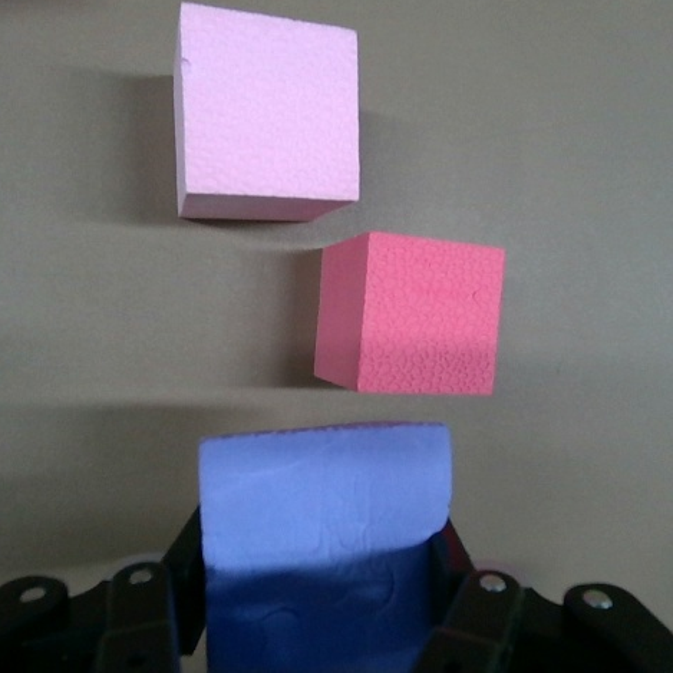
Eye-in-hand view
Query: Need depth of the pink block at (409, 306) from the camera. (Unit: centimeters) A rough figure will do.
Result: Looks like 21 cm.
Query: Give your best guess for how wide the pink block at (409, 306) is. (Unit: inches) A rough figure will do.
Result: It's about 3 in across.
